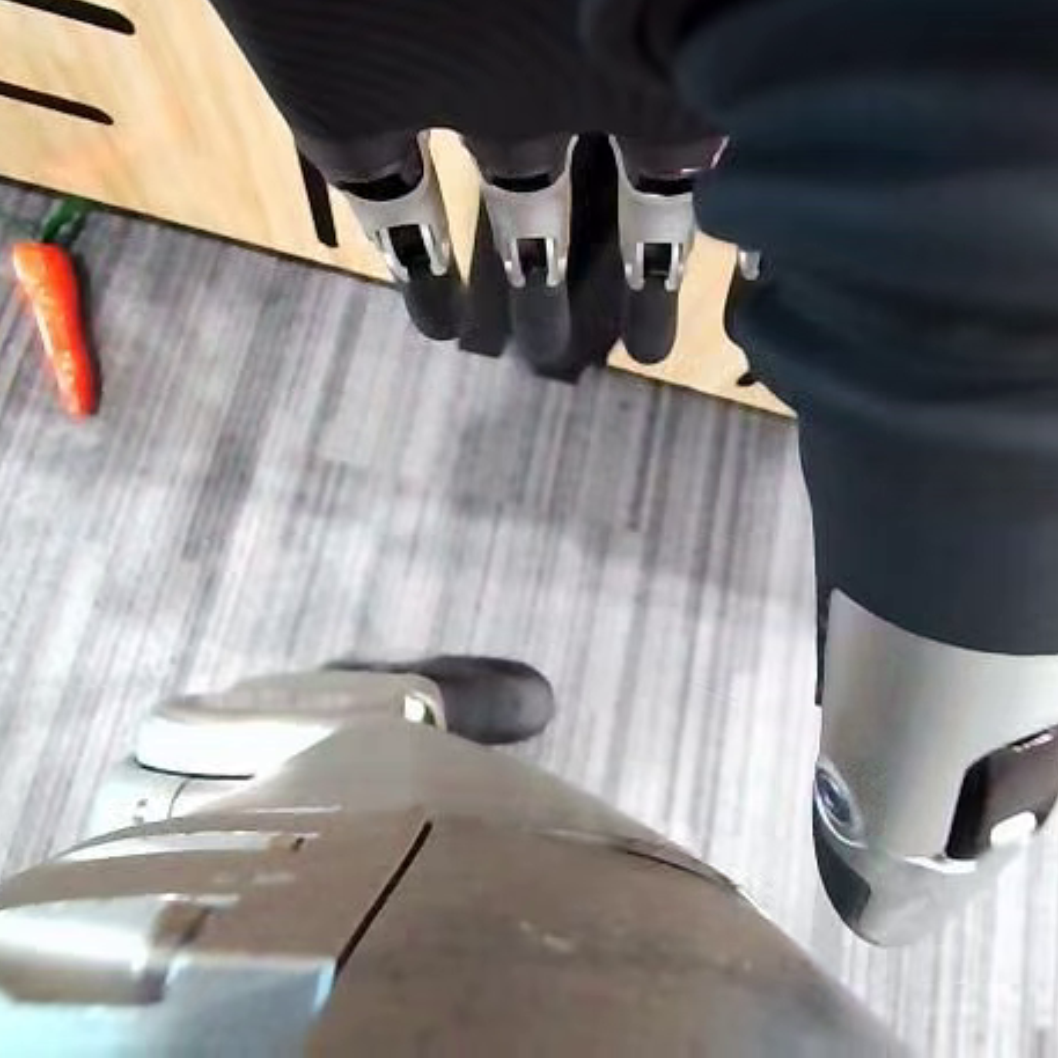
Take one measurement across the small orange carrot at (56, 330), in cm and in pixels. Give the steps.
Physical span ≈ 17.5 cm
Edges: (50, 212), (61, 404)
Span in the image = √((61 - 50)² + (404 - 212)²) = 192 px
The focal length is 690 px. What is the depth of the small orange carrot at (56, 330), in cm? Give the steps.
Depth = focal length × physical span / span in the image = 690 × 17.5 / 192 = 62.9 cm
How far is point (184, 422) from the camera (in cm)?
60.4
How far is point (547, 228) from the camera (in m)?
0.152
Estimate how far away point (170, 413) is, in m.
0.604
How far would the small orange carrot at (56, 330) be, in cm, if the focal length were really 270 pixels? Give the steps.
Depth = focal length × physical span / span in the image = 270 × 17.5 / 192 = 24.6 cm
